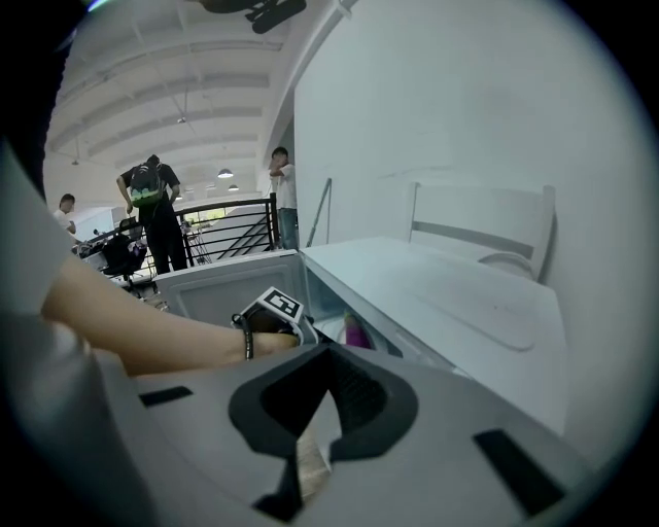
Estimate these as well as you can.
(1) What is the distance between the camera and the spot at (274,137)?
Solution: about 81.3 in
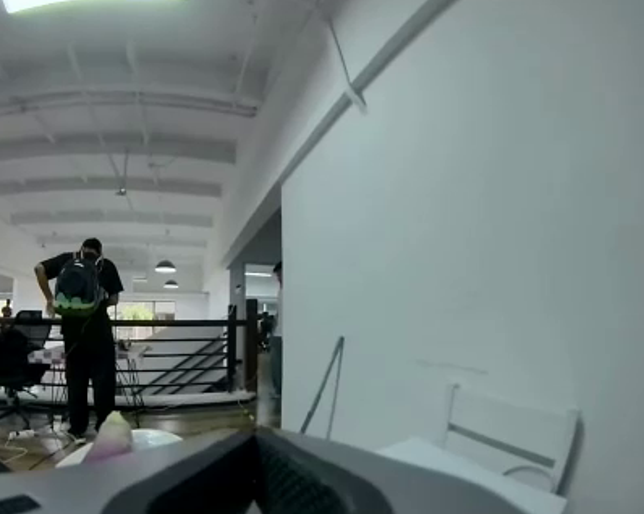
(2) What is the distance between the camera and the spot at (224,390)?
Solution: about 99.3 in
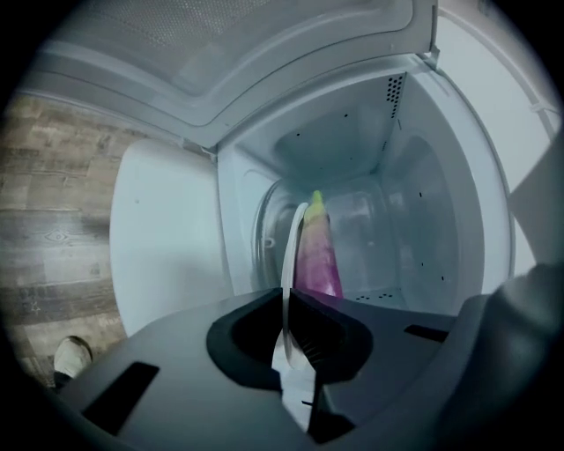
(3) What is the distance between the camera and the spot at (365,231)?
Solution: about 12.2 in
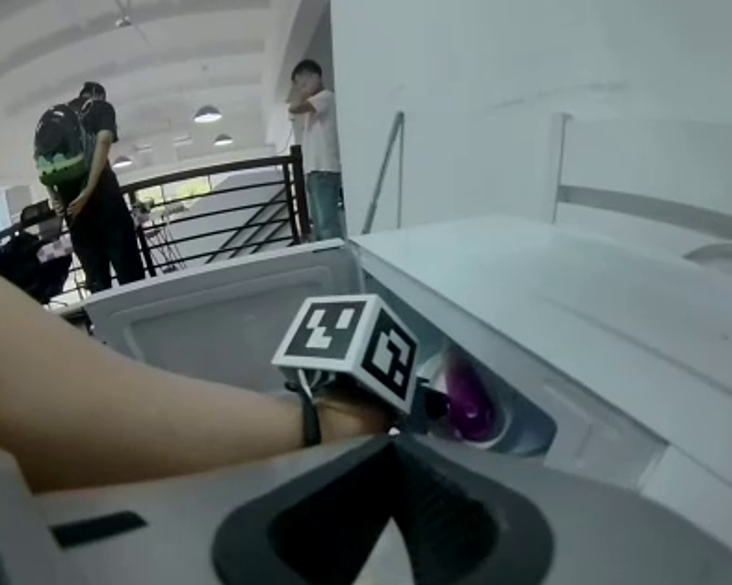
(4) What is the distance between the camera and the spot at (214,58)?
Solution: about 142.3 in
